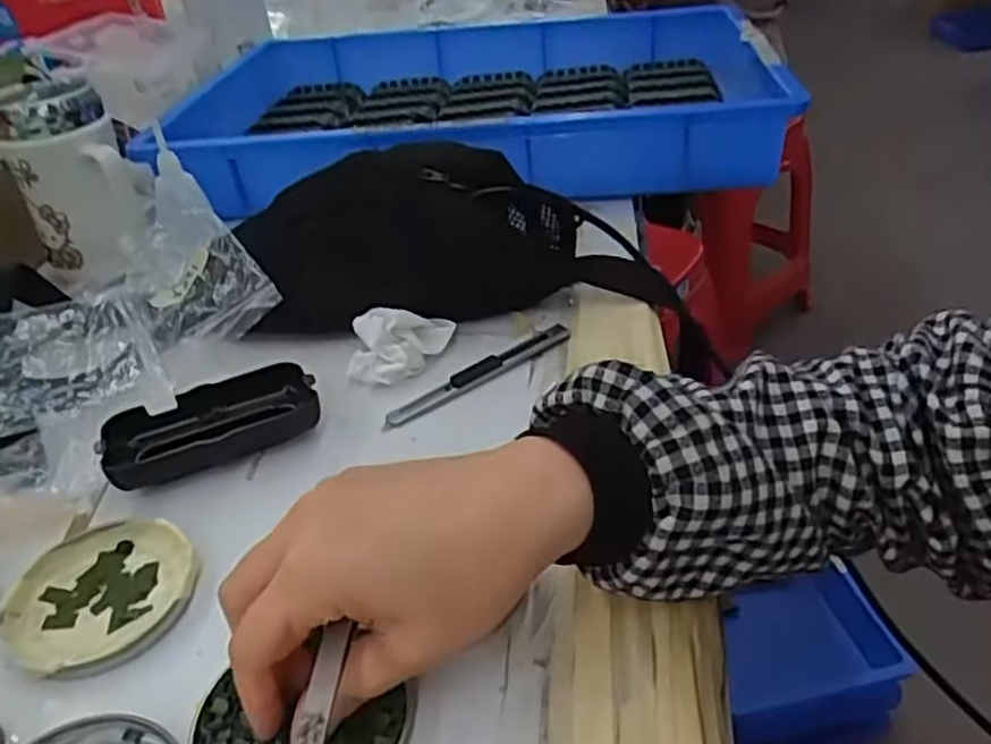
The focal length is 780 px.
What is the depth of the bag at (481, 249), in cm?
50.3
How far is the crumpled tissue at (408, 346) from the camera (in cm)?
47.2
